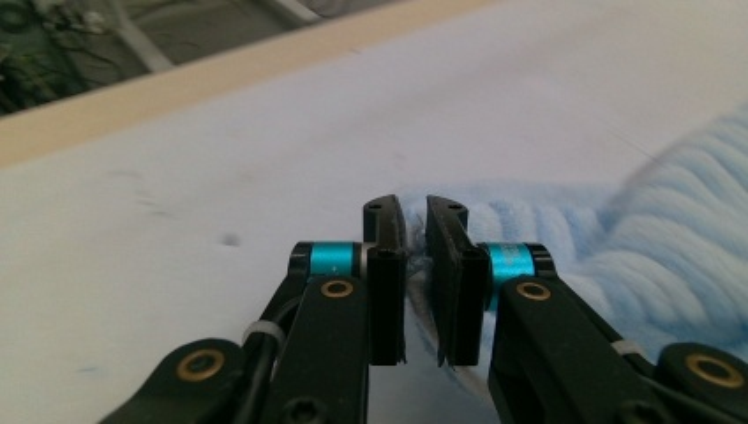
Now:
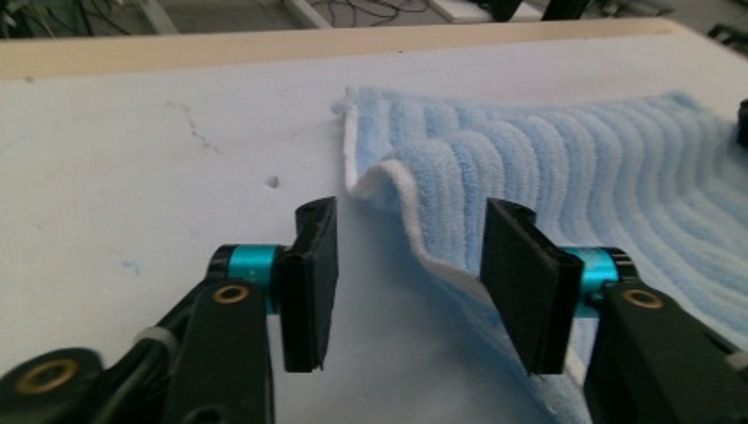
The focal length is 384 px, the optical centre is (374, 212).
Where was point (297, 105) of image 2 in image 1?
[248, 142]
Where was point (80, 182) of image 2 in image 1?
[31, 285]
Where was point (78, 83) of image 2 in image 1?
[21, 170]
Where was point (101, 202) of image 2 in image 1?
[54, 303]
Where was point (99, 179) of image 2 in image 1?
[50, 277]
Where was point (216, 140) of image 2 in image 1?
[166, 204]
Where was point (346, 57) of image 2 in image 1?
[297, 72]
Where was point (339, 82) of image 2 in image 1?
[292, 104]
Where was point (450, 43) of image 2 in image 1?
[411, 26]
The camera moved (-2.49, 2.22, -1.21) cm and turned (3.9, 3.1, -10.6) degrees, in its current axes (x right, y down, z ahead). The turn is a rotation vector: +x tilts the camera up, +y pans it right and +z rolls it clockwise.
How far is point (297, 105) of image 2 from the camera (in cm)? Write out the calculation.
Same point in image 1: (248, 142)
Lens distortion: small
Corrected for the turn = (248, 142) rotated by (-3.9, -3.1, 10.6) degrees = (239, 144)
Shift in x = 239 - 297 = -58 px
Pixels from centre = 239 - 374 = -135 px
Depth = (focal length * move right - pixels from centre * move ahead) / shift = (384 * (-2.49) - (-135) * (-1.21)) / (-58) = (-956.16 - 163.35) / (-58) = -1119.51 / (-58) = 19.3 cm
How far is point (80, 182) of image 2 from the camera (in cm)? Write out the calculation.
Same point in image 1: (31, 285)
Lens distortion: small
Corrected for the turn = (31, 285) rotated by (-3.9, -3.1, 10.6) degrees = (-23, 246)
Shift in x = -23 - 80 = -103 px
Pixels from centre = -23 - 374 = -397 px
Depth = (focal length * move right - pixels from centre * move ahead) / shift = (384 * (-2.49) - (-397) * (-1.21)) / (-103) = (-956.16 - 480.37) / (-103) = -1436.53 / (-103) = 13.9 cm
